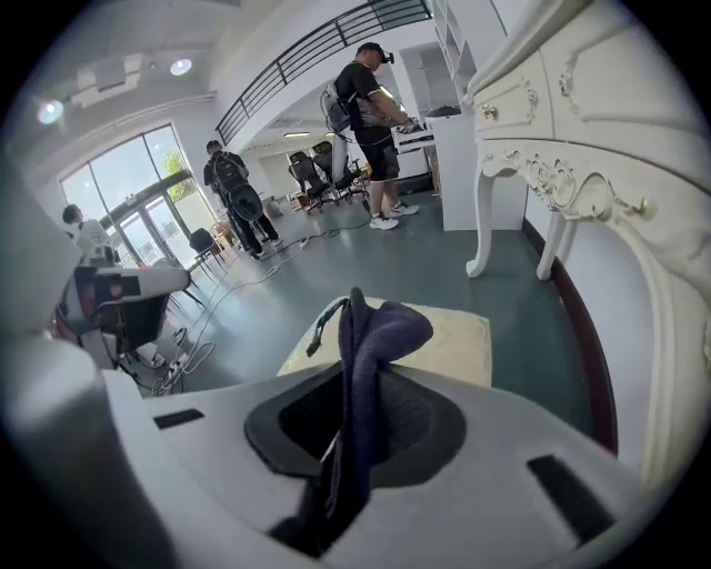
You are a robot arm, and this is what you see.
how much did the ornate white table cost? can't tell from the photo
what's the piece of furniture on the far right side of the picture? an ornate cream-colored table with drawers
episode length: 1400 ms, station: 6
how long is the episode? 1400 ms
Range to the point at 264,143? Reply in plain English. Approximately 424.0 cm.
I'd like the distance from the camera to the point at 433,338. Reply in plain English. Roughly 17.5 cm.
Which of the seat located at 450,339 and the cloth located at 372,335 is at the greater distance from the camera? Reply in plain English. Probably the seat.
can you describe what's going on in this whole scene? it's a fisheye view of a bright indoor room with a green floor, big glass doors and a railing up above. a few people are around, some wearing backpacks, with office chairs and cables further back. up close, a gripper is holding a dark bluish piece of fabric.
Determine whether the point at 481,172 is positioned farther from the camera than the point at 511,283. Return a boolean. false
